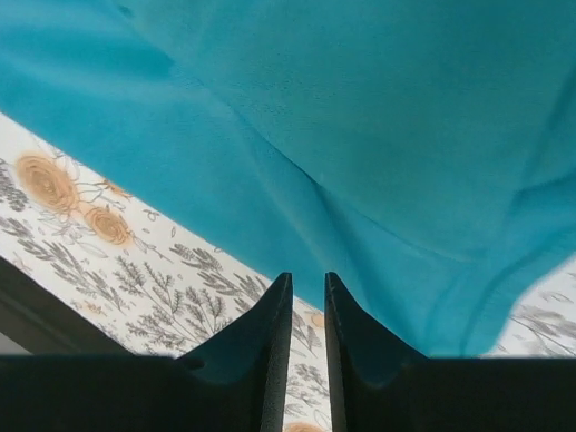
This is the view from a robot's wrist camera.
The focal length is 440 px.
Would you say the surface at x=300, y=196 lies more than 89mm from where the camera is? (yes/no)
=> Yes.
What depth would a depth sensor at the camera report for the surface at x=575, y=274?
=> Its depth is about 179mm.
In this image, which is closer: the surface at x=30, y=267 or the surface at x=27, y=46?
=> The surface at x=27, y=46, I think.
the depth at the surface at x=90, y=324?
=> About 348mm from the camera.
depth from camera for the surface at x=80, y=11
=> 187mm.
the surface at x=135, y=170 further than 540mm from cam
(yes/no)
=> No.
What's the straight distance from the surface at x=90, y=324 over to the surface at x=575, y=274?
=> 331mm
